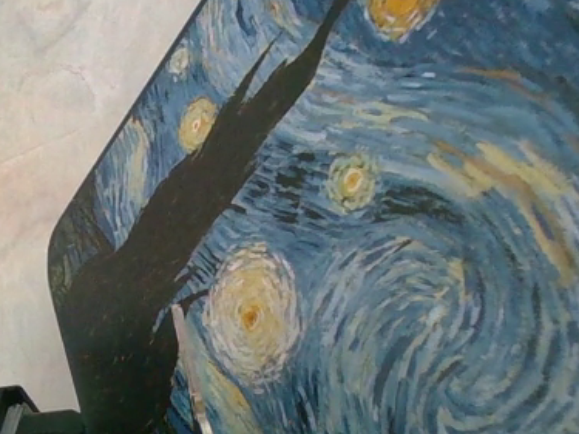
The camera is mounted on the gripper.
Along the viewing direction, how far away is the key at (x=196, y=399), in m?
0.101 metres
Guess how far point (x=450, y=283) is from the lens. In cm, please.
8.2 centimetres
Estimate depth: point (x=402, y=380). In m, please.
0.084 metres
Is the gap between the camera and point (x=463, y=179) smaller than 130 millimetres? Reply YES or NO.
YES
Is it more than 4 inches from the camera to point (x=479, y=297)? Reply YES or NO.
NO
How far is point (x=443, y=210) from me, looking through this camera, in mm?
84 millimetres
